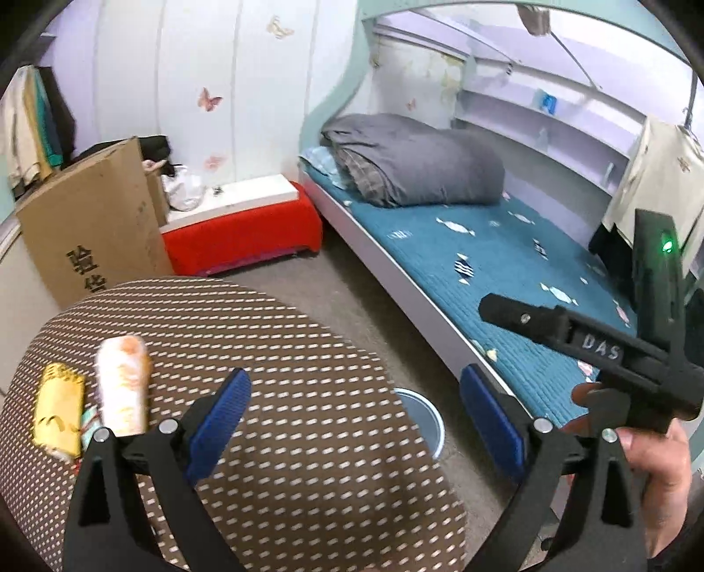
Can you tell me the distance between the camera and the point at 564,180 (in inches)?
43.75

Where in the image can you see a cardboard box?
(88, 229)

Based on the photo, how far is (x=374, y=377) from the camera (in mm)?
227

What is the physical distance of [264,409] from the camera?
0.195 metres

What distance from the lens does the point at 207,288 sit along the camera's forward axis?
0.932 ft

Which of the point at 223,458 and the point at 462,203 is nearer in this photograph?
the point at 223,458

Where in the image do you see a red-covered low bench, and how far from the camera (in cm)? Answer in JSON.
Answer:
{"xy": [247, 229], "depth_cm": 117.1}

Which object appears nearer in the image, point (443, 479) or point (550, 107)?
point (443, 479)

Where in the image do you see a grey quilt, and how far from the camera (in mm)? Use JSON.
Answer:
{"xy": [418, 159], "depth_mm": 1018}

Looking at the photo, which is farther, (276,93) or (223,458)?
(276,93)

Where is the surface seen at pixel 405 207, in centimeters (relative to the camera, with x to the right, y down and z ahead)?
(22.1, -37.3, 110.9)

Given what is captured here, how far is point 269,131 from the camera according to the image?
121.4 centimetres

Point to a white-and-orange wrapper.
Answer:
[122, 387]

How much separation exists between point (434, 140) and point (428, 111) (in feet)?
2.246

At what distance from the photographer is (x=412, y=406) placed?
27.31 inches

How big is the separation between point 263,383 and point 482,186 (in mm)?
1349

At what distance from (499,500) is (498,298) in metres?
0.967

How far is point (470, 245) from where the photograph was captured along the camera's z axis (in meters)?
0.951

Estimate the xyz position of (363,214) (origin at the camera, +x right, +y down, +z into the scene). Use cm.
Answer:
(4.0, -31.0, 102.8)

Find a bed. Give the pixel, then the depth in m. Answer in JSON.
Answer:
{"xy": [506, 264], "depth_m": 0.883}

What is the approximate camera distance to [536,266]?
905 millimetres

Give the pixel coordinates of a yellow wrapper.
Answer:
(60, 407)

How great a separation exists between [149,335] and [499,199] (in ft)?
5.170
